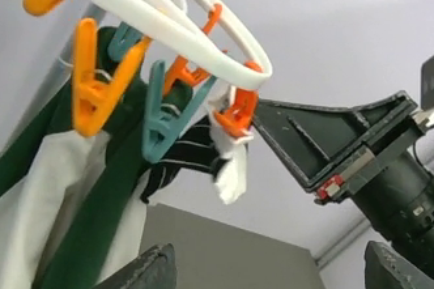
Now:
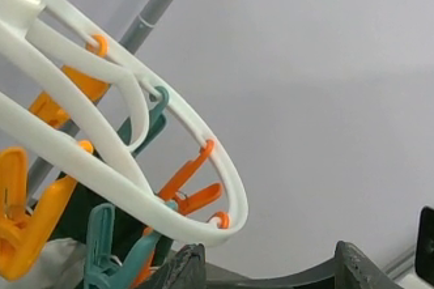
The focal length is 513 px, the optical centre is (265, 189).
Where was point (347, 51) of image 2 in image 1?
out of view
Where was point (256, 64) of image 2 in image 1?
[234, 5]
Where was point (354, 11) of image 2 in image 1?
out of view
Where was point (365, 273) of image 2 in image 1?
on the gripper
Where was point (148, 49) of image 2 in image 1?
out of view
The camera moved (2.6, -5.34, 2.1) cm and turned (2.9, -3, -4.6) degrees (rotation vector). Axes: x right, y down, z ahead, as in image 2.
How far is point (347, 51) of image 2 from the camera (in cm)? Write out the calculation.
In image 1: out of view, so can't triangulate
Depth by eye ~ 76.2 cm
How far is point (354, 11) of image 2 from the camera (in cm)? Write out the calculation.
In image 1: out of view, so can't triangulate
Depth by eye ~ 72.0 cm
